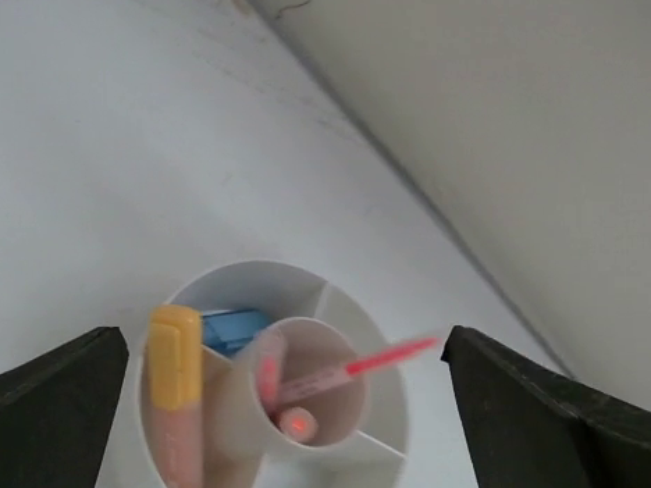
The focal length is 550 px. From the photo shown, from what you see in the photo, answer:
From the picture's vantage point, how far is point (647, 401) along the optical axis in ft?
1.716

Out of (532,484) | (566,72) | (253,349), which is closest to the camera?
(532,484)

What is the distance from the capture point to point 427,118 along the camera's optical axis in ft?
1.740

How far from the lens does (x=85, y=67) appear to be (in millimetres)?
412

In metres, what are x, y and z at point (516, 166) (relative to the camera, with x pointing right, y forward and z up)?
(0.171, 0.499, 0.069)

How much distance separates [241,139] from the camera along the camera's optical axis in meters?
0.457

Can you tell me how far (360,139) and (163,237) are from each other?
23.9cm

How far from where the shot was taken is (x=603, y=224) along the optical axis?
0.475 m

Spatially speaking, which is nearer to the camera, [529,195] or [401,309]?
[401,309]

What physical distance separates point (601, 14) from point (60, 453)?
44.5 cm

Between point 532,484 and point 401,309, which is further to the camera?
point 401,309

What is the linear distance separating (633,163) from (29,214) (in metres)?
0.442

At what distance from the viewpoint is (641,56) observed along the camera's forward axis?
0.404 meters

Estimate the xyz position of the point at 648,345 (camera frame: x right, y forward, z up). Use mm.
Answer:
(295, 498, -93)

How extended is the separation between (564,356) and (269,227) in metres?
0.342

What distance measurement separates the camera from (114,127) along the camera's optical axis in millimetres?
399

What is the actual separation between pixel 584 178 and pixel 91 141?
0.393 meters

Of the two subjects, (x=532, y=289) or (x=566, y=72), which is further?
(x=532, y=289)

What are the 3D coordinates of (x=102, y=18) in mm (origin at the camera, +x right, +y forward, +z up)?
(-181, 444, 182)

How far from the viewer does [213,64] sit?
1.582 feet

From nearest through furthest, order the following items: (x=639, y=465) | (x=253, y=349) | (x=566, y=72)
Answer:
(x=639, y=465) < (x=253, y=349) < (x=566, y=72)

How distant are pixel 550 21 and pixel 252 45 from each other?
258 millimetres

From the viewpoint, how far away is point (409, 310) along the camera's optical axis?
1.510ft
